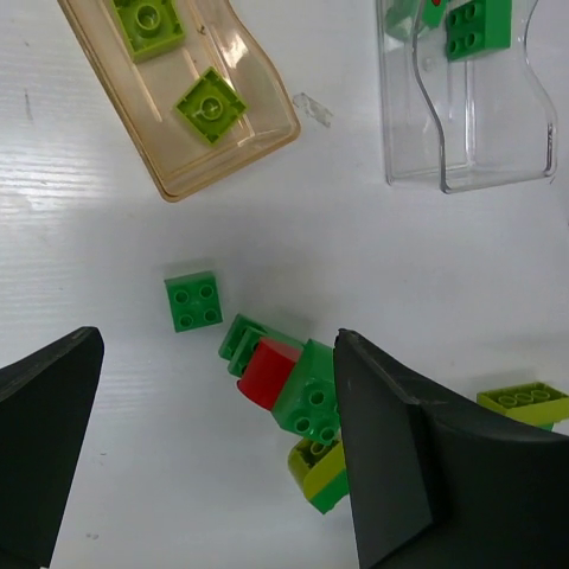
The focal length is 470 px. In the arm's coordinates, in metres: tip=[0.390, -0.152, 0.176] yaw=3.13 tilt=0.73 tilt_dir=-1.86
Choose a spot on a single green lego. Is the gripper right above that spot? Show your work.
Single green lego: pixel (195, 302)
Where the gripper would land: (159, 269)
Gap right in the picture ≈ 0.020 m
Gap up in the picture ≈ -0.020 m
Picture right, in the arm's axes = (cos(yaw), sin(yaw)) = (cos(3.13), sin(3.13)) = (-1.000, 0.012)
Picture up, in the arm's axes = (-sin(yaw), cos(yaw)) = (-0.012, -1.000)
Move = gap right · picture right + gap up · picture up = 0.020 · (-1.000, 0.012) + (-0.020) · (-0.012, -1.000) = (-0.020, 0.020) m
New position = tip + move = (0.390, -0.152) + (-0.020, 0.020) = (0.370, -0.132) m
Distance to move = √((-0.020)² + 0.020²) = 0.028 m
Lined up (within 0.02 m)? 0.028 ≥ 0.02, so no
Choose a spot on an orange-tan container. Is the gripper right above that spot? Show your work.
Orange-tan container: pixel (205, 160)
Where the gripper would land: (159, 269)
Gap right in the picture ≈ 0.030 m
Gap up in the picture ≈ 0.069 m
Picture right, in the arm's axes = (cos(yaw), sin(yaw)) = (cos(3.13), sin(3.13)) = (-1.000, 0.012)
Picture up, in the arm's axes = (-sin(yaw), cos(yaw)) = (-0.012, -1.000)
Move = gap right · picture right + gap up · picture up = 0.030 · (-1.000, 0.012) + 0.069 · (-0.012, -1.000) = (-0.031, -0.069) m
New position = tip + move = (0.390, -0.152) + (-0.031, -0.069) = (0.359, -0.221) m
Distance to move = √((-0.031)² + (-0.069)²) = 0.076 m
Lined up (within 0.02 m)? 0.076 ≥ 0.02, so no
